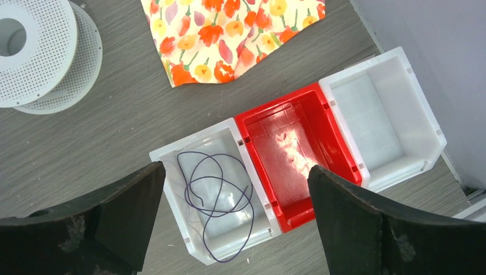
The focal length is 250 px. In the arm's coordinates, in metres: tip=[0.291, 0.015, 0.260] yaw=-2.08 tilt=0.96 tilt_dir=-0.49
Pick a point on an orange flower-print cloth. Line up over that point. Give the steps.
Orange flower-print cloth: pixel (216, 35)
Going straight down, the gripper lands at: (242, 165)
Offset right in the image ~ -0.038 m
Offset up in the image ~ 0.197 m
Image right, in the arm's axes = (cos(yaw), sin(yaw)) = (cos(-2.08), sin(-2.08)) = (-0.487, -0.873)
Image up, in the arm's axes = (-sin(yaw), cos(yaw)) = (0.873, -0.487)
Move = offset right * image right + offset up * image up = -0.038 * (-0.487, -0.873) + 0.197 * (0.873, -0.487) = (0.190, -0.063) m
Goal = tip + move = (0.291, 0.015) + (0.190, -0.063) = (0.481, -0.048) m
Length of the move = sqrt(0.190**2 + (-0.063)**2) = 0.200 m
Lined up already (within 0.02 m)? 0.200 >= 0.02, so no
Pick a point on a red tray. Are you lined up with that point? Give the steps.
Red tray: pixel (289, 129)
Going straight down, the gripper lands at: (242, 165)
Offset right in the image ~ 0.074 m
Offset up in the image ~ 0.058 m
Image right, in the arm's axes = (cos(yaw), sin(yaw)) = (cos(-2.08), sin(-2.08)) = (-0.487, -0.873)
Image up, in the arm's axes = (-sin(yaw), cos(yaw)) = (0.873, -0.487)
Move = offset right * image right + offset up * image up = 0.074 * (-0.487, -0.873) + 0.058 * (0.873, -0.487) = (0.015, -0.093) m
Goal = tip + move = (0.291, 0.015) + (0.015, -0.093) = (0.306, -0.078) m
Length of the move = sqrt(0.015**2 + (-0.093)**2) = 0.094 m
Lined up (within 0.02 m)? 0.094 >= 0.02, so no
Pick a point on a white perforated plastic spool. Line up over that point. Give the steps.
White perforated plastic spool: pixel (71, 90)
Going straight down, the gripper lands at: (242, 165)
Offset right in the image ~ -0.280 m
Offset up in the image ~ 0.123 m
Image right, in the arm's axes = (cos(yaw), sin(yaw)) = (cos(-2.08), sin(-2.08)) = (-0.487, -0.873)
Image up, in the arm's axes = (-sin(yaw), cos(yaw)) = (0.873, -0.487)
Move = offset right * image right + offset up * image up = -0.280 * (-0.487, -0.873) + 0.123 * (0.873, -0.487) = (0.244, 0.185) m
Goal = tip + move = (0.291, 0.015) + (0.244, 0.185) = (0.535, 0.200) m
Length of the move = sqrt(0.244**2 + 0.185**2) = 0.306 m
Lined up already (within 0.02 m)? 0.306 >= 0.02, so no
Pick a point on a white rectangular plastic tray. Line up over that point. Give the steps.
White rectangular plastic tray: pixel (385, 118)
Going straight down, the gripper lands at: (242, 165)
Offset right in the image ~ 0.231 m
Offset up in the image ~ 0.074 m
Image right, in the arm's axes = (cos(yaw), sin(yaw)) = (cos(-2.08), sin(-2.08)) = (-0.487, -0.873)
Image up, in the arm's axes = (-sin(yaw), cos(yaw)) = (0.873, -0.487)
Move = offset right * image right + offset up * image up = 0.231 * (-0.487, -0.873) + 0.074 * (0.873, -0.487) = (-0.048, -0.238) m
Goal = tip + move = (0.291, 0.015) + (-0.048, -0.238) = (0.243, -0.223) m
Length of the move = sqrt((-0.048)**2 + (-0.238)**2) = 0.243 m
Lined up already (within 0.02 m)? 0.243 >= 0.02, so no
